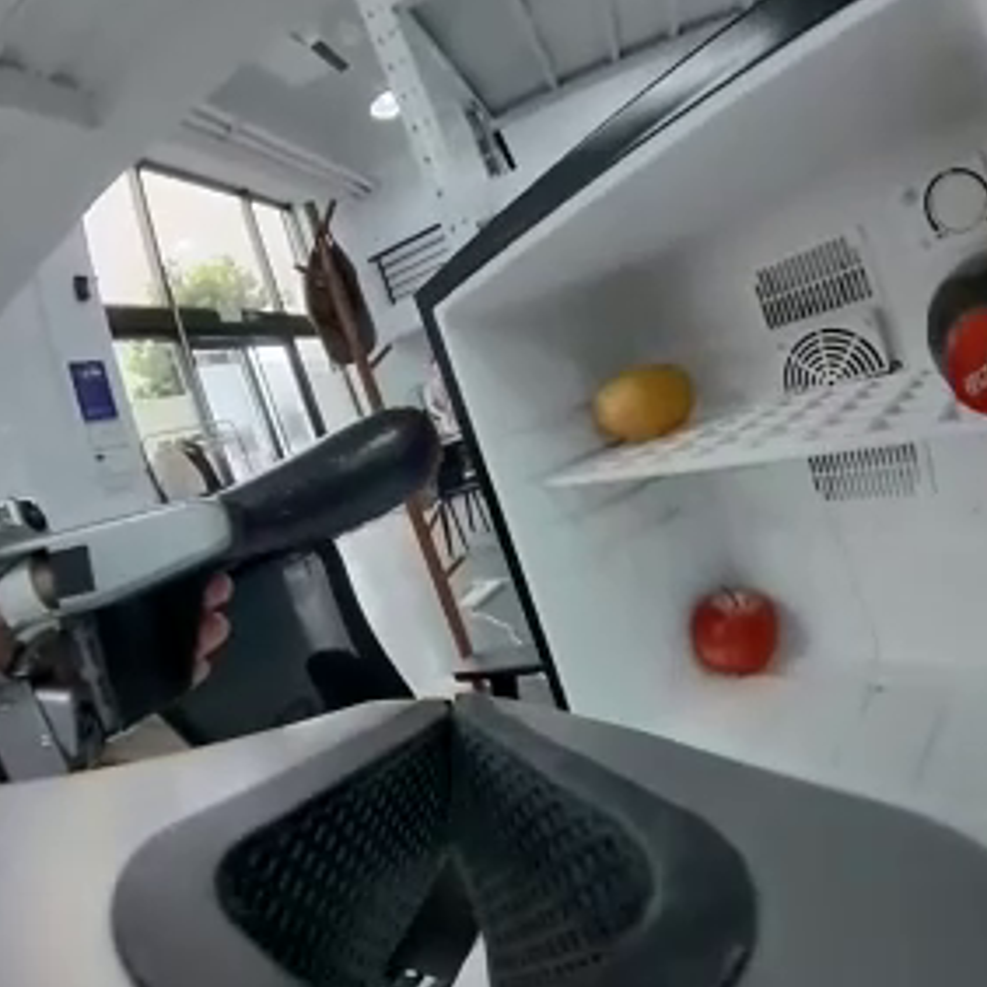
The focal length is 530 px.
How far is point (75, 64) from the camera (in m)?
1.476
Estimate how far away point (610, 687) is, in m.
0.428
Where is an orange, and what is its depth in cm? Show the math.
Position in the image: (645, 404)
Opposite edges: (593, 404), (691, 404)
Size in the image = 691 - 593 = 98 px
True size ≈ 7.9 cm
Distance from the camera = focal length · true size / size in the image = 530 · 7.9 / 98 = 42.7 cm
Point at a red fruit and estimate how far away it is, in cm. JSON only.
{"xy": [733, 635], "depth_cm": 42.5}
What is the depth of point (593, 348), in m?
0.465
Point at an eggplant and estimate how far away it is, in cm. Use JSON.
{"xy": [295, 495], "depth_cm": 21.4}
